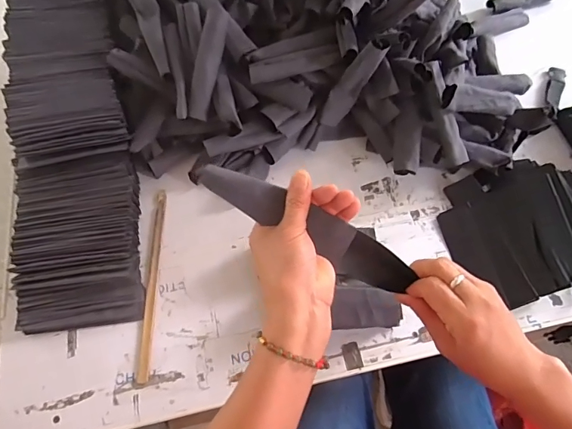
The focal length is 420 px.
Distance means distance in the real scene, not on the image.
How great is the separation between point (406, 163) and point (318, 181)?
0.446ft

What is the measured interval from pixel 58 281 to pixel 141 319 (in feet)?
0.38

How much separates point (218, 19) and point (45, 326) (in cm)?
47.6

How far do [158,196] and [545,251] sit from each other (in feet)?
1.82

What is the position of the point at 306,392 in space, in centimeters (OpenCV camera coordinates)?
(1.7, 15.0, 35.5)

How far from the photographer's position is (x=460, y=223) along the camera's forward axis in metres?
0.62

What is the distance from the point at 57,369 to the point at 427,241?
52.3 cm

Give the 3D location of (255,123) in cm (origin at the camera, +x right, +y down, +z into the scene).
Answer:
(-4.5, -13.7, 63.6)

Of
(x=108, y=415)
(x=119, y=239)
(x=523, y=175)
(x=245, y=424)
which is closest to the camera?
(x=245, y=424)

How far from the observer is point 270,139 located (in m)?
0.63

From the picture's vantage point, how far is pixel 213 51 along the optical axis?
0.60 meters

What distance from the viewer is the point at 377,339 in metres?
0.55

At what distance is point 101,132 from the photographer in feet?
1.98

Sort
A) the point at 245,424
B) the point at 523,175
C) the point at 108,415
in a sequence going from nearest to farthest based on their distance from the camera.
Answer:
the point at 245,424
the point at 108,415
the point at 523,175

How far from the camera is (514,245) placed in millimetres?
591

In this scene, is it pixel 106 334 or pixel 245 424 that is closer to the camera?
pixel 245 424

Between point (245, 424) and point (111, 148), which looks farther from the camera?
point (111, 148)

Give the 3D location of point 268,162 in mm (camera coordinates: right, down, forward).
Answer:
(-26, -80, 645)

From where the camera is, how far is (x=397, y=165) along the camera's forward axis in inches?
24.27

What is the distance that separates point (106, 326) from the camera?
1.823 ft

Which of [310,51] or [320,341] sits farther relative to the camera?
[310,51]

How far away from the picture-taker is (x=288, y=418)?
0.34m

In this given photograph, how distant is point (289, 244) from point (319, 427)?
1.055ft
